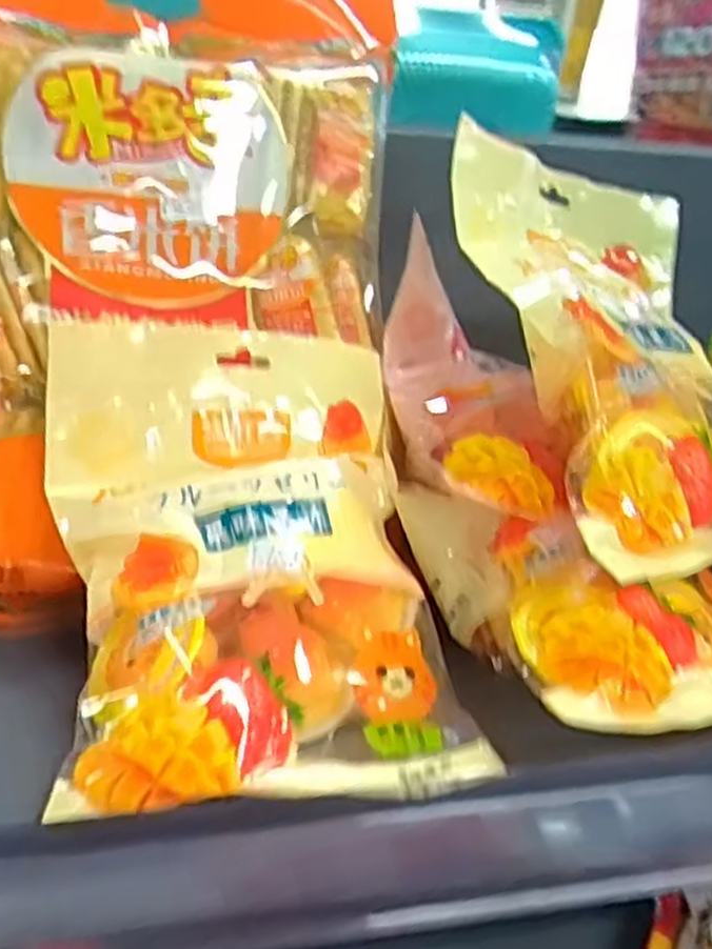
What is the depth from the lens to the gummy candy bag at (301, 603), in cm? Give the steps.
Opposite edges: (270, 331), (270, 796)
Physical size across the line of sight: about 19.4 cm
Apparent size = 796 - 331 = 465 px
Focal length: about 840 px
Distance = focal length * physical size / apparent size = 840 * 19.4 / 465 = 35.0 cm
